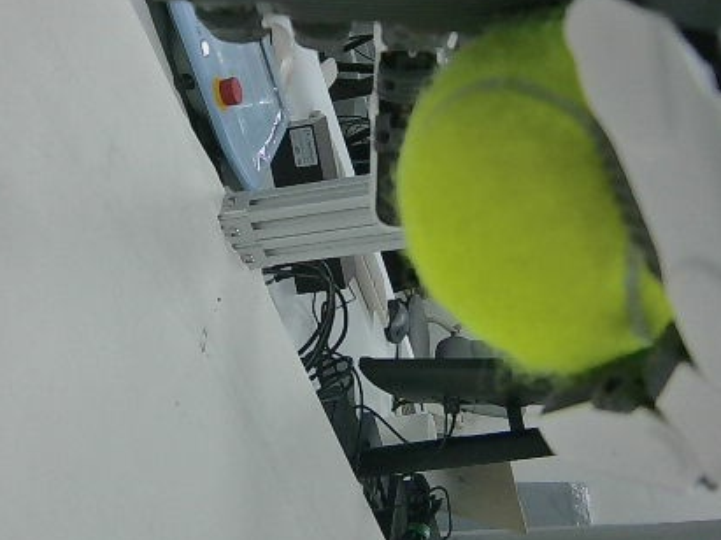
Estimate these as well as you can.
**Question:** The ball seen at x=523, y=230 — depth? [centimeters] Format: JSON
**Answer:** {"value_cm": 11.1}

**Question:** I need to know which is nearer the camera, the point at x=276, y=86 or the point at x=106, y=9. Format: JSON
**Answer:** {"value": "point at x=106, y=9"}

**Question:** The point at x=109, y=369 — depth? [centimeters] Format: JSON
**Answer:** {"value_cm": 48.0}

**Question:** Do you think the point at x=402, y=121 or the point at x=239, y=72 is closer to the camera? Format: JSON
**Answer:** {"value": "point at x=402, y=121"}

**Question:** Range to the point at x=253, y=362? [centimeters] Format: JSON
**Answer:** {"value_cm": 70.4}

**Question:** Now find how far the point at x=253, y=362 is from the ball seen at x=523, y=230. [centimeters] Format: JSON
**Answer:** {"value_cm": 60.9}

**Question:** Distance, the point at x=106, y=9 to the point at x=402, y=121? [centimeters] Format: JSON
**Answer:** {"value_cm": 41.4}

